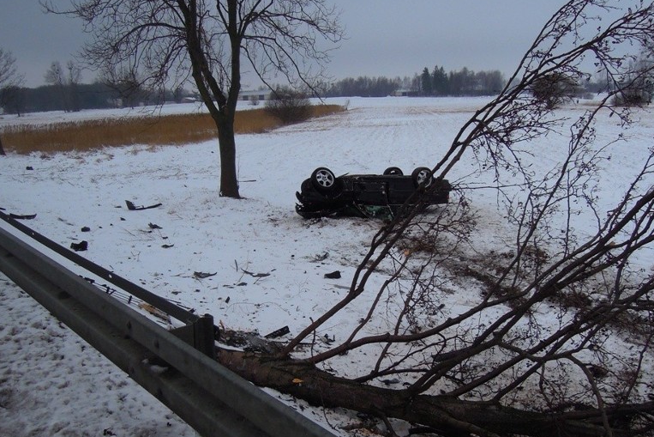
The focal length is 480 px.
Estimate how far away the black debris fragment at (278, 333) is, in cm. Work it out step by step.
Edge pixels: (266, 338), (289, 327)
True span ~ 27.7 cm
Span in the image = sqrt((289 - 266)**2 + (338 - 327)**2) = 25 px
Depth = focal length * true span / span in the image = 480 * 27.7 / 25 = 531.8 cm
